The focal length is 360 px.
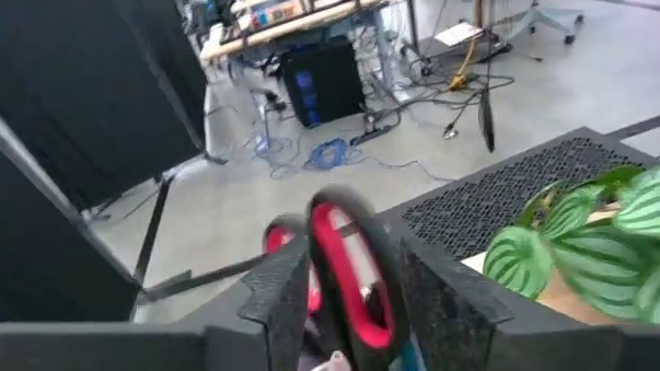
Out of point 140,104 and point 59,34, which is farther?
point 140,104

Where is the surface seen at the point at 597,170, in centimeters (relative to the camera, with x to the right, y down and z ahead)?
(57.5, -3.3, 76.5)

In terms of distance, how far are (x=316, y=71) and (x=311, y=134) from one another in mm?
420

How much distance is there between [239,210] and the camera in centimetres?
201.6

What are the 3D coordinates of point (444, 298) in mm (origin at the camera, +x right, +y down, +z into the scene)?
(24, 24, 75)

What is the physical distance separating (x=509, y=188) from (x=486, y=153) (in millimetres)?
1115

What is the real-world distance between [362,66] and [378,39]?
28.4cm

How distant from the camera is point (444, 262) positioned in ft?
0.279

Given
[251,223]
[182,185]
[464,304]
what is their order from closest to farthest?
[464,304] → [251,223] → [182,185]

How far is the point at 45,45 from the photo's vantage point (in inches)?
78.89

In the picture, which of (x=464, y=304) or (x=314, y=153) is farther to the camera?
(x=314, y=153)

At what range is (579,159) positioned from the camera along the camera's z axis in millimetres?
801

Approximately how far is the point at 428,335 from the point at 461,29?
3.165m

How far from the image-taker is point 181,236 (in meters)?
1.974

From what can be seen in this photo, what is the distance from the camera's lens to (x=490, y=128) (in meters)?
1.684

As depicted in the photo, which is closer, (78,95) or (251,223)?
(251,223)

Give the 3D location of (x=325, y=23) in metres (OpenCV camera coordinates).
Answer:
(-0.027, -0.949, 2.080)

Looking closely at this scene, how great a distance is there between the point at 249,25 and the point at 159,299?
1.623m

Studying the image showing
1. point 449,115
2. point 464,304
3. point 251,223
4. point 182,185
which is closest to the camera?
point 464,304

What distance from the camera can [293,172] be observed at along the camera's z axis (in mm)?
2171

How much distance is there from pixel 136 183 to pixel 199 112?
0.851 metres

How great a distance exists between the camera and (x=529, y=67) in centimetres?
238.4

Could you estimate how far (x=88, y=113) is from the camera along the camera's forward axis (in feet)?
7.396
